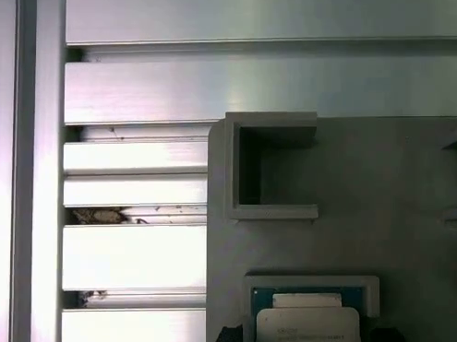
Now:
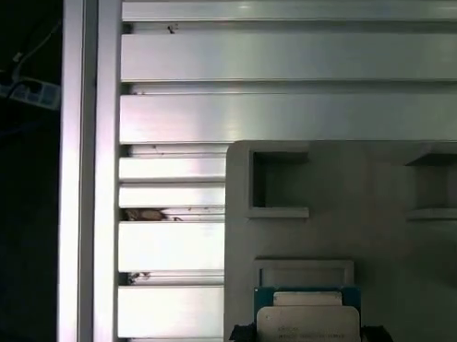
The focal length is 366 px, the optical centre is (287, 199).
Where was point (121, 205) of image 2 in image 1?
[66, 203]
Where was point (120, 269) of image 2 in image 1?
[65, 287]
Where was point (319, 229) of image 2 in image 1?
[331, 235]
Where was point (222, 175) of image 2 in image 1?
[203, 165]
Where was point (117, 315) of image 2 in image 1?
out of view
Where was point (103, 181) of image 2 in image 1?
[44, 172]
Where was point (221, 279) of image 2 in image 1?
[201, 300]
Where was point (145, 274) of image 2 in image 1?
[100, 292]
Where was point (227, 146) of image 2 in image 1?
[209, 126]
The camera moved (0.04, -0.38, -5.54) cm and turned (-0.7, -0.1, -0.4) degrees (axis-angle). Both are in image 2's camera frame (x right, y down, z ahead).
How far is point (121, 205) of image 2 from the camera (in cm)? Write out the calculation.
Match in image 1: (66, 203)
Lens distortion: small
Without the rotation = (66, 203) rotated by (0.7, 0.1, 0.4) degrees = (67, 197)
Disparity in x = 67 - 121 = -54 px
Pixels from centre = 67 - 287 = -220 px
Depth = (focal length * move right - pixels from centre * move ahead) / disparity = (366 * 0.04 - (-220) * (-5.54)) / (-54) = (14.64 - 1218.8) / (-54) = -1204.16 / (-54) = 22.3 cm
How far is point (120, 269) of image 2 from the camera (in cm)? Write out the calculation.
Match in image 1: (65, 287)
Lens distortion: small
Without the rotation = (65, 287) rotated by (0.7, 0.1, 0.4) degrees = (66, 281)
Disparity in x = 66 - 120 = -54 px
Pixels from centre = 66 - 287 = -221 px
Depth = (focal length * move right - pixels from centre * move ahead) / disparity = (366 * 0.04 - (-221) * (-5.54)) / (-54) = (14.64 - 1224.34) / (-54) = -1209.7 / (-54) = 22.4 cm
